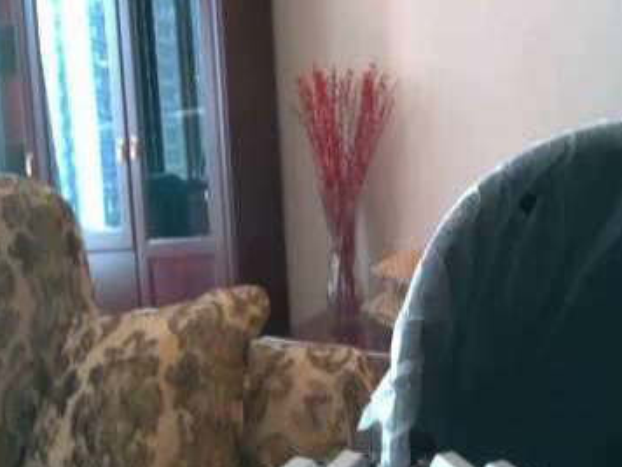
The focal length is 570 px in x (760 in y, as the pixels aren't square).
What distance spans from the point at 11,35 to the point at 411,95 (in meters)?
1.846

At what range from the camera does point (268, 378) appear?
0.996 metres

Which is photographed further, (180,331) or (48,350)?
(48,350)

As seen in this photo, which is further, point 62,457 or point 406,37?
point 406,37

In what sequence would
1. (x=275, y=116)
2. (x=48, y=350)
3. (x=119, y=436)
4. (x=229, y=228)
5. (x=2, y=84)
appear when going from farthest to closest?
(x=2, y=84) > (x=275, y=116) > (x=229, y=228) > (x=48, y=350) > (x=119, y=436)

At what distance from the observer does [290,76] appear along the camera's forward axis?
8.456 ft

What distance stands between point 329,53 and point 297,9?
0.213m

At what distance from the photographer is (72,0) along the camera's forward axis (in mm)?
2565

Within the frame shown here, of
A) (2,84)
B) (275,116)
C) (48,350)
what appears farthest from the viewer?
(2,84)

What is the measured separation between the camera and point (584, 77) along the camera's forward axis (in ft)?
6.676

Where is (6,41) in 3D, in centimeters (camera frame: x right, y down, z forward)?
(-139.7, -66.4, 276.2)

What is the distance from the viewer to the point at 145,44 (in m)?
2.411

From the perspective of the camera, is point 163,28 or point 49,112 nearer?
point 163,28

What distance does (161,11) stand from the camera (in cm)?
236.7

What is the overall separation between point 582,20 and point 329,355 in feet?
5.217

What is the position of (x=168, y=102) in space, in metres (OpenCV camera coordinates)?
(-0.571, -0.400, 2.374)

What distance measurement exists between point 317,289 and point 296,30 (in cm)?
86.7

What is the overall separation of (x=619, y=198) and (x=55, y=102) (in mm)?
2764

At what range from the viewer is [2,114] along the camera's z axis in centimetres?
281.2

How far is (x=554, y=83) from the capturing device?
2082 mm

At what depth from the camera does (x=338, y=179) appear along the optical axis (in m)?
2.259

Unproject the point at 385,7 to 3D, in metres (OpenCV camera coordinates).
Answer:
(0.313, -0.706, 2.366)

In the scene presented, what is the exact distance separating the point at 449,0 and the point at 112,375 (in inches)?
69.87
